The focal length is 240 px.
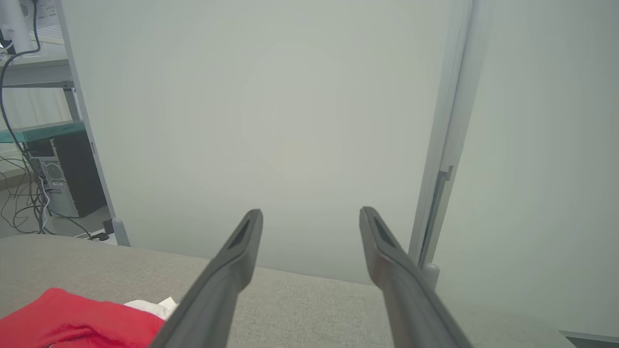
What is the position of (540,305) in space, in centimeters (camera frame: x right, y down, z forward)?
(58.4, 33.0, 56.7)

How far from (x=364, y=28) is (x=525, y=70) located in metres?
0.311

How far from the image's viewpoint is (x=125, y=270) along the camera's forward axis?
1.208 ft

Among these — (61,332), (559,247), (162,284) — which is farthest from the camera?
(559,247)

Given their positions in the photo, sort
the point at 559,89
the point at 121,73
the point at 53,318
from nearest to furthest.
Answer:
1. the point at 53,318
2. the point at 559,89
3. the point at 121,73

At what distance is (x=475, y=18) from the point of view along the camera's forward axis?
0.451 m

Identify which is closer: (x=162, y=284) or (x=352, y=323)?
(x=352, y=323)

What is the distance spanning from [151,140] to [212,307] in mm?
773

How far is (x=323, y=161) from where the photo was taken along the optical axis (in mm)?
591

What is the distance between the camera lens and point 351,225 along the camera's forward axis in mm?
621

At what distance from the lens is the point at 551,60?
0.440m

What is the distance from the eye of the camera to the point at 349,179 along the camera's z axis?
1.928 ft

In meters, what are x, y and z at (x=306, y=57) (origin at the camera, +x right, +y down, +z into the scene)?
(-0.008, -0.248, 0.537)

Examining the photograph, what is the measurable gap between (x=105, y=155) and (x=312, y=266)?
0.736 meters

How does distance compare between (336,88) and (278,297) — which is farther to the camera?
(336,88)

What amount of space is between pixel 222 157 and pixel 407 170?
1.533 ft

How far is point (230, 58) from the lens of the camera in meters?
0.575

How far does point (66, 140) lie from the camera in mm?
1251

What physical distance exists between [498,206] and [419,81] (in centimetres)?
32.6

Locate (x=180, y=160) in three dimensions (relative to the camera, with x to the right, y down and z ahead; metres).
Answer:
(-0.369, -0.039, 0.687)

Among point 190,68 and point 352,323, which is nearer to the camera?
point 352,323

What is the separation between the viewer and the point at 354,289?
1.159 ft

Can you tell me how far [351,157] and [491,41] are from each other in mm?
333
